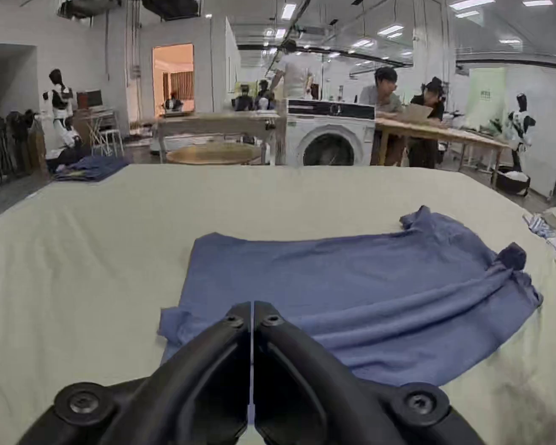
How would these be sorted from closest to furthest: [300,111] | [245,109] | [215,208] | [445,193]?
[215,208] → [445,193] → [300,111] → [245,109]

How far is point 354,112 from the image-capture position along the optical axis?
134.1 centimetres

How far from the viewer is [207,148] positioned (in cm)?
188.0

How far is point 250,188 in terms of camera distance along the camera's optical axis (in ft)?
2.355

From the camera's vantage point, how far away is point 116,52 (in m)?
3.766

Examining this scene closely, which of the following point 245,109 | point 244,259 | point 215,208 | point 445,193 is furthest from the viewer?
point 245,109

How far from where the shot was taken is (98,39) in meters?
3.435

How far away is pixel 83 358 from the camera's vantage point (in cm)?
19.3

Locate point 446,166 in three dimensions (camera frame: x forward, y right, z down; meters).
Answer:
(3.726, 3.152, -0.939)

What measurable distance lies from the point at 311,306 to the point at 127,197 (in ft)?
1.898

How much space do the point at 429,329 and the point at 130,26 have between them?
6.897m

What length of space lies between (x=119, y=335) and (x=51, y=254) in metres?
0.270

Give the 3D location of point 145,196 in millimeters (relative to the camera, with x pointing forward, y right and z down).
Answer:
(613, -377, -70)

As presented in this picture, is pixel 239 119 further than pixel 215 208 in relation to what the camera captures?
Yes

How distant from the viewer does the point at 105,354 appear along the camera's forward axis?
20.9 cm

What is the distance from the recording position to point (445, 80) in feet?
15.762

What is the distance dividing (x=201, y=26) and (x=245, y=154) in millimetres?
5362

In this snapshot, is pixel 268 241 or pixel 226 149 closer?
pixel 268 241

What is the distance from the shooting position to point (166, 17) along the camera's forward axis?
3958 mm

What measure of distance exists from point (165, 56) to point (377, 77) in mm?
5665

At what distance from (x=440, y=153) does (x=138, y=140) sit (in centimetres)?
605.6

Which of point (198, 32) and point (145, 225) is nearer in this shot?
point (145, 225)

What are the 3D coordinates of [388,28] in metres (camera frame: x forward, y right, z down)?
(5.542, 3.835, -6.028)
